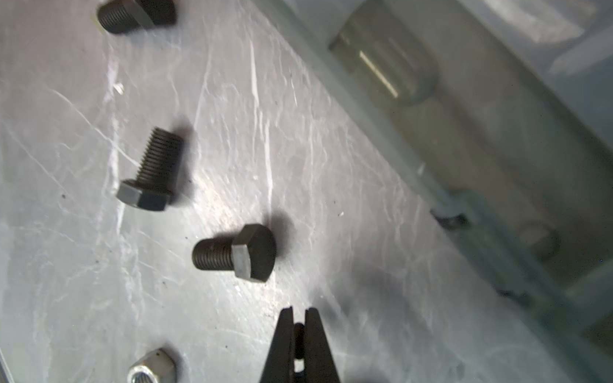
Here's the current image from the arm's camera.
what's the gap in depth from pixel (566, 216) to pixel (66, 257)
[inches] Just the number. 2.5
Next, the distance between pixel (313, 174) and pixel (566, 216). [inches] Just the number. 4.1
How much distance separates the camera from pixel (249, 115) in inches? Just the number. 5.2
